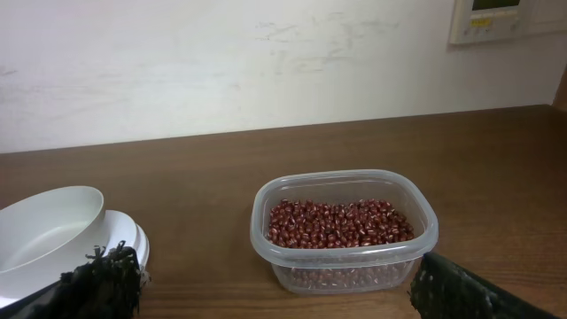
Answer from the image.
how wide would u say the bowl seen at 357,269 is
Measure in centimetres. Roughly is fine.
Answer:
15
